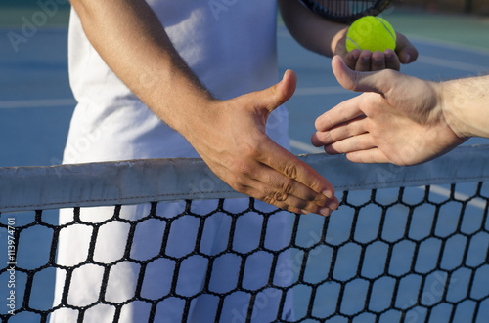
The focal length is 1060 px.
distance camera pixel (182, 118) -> 0.906m
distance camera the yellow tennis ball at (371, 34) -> 1.431m
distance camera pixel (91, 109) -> 1.113m
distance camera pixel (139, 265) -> 1.079m
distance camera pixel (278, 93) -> 0.868m
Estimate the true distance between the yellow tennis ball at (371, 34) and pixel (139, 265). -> 0.528m
